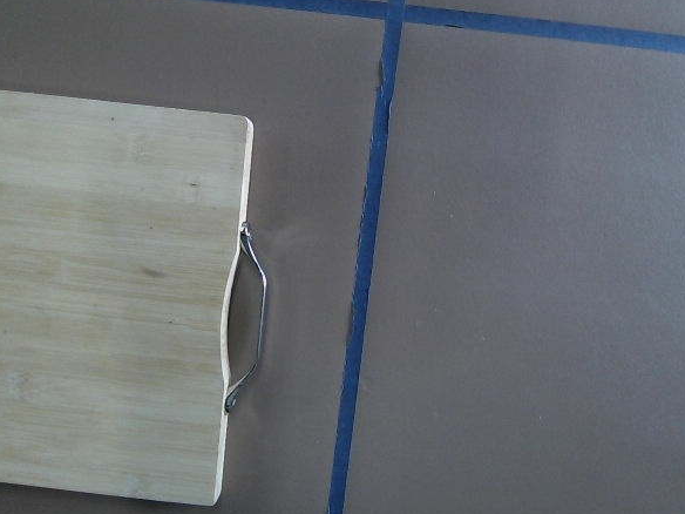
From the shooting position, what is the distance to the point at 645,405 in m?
0.341

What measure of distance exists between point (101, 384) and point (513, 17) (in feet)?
1.108

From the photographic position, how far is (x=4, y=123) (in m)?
0.327

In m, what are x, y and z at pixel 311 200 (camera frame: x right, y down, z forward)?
(-0.019, -0.036, 0.339)

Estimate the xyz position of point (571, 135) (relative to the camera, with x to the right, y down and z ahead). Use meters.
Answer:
(0.141, -0.075, 0.331)

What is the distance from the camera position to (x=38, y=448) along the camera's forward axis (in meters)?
0.341

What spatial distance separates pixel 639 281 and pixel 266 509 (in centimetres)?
28.1

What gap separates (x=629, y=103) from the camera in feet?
1.079

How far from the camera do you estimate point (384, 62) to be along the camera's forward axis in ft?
1.090

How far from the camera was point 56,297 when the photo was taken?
13.06 inches

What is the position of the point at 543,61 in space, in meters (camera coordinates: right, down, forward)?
(0.123, -0.119, 0.329)

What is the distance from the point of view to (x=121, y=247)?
32.9 cm

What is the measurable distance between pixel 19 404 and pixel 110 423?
58mm

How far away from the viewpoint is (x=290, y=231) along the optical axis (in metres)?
0.341

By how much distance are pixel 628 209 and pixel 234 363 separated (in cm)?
26.6

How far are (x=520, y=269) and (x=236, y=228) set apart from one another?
0.582 ft

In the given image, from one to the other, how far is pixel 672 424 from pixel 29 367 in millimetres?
407

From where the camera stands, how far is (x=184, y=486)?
34.2cm
